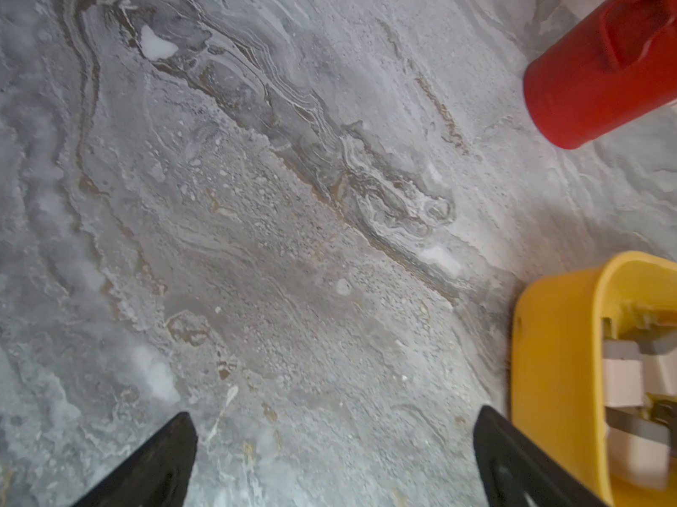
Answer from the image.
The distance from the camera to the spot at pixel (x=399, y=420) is 18.3 cm.
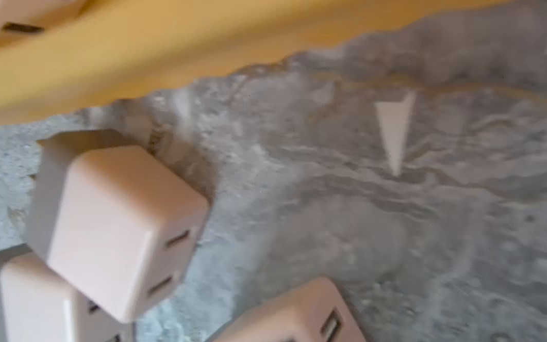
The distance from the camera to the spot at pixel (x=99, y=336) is 13.3 cm.
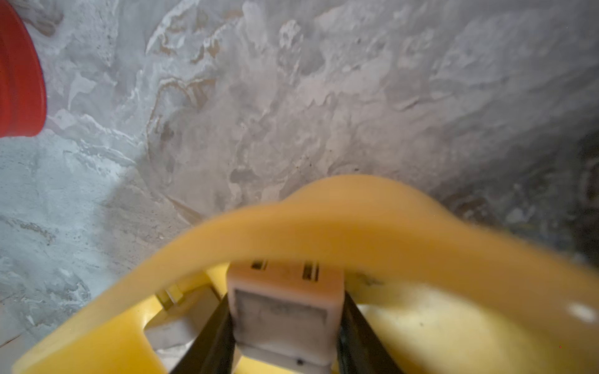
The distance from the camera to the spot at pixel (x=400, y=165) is 7.8 cm.
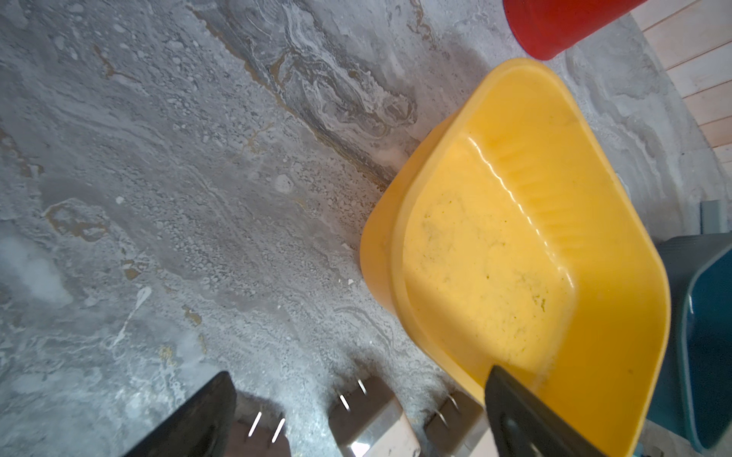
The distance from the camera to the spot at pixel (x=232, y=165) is 13.9 cm.
